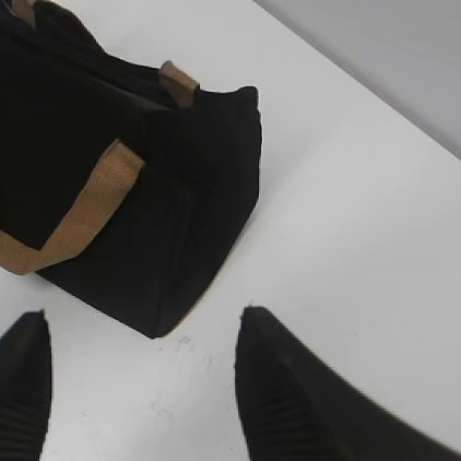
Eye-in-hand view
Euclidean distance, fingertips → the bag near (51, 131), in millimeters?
234 mm
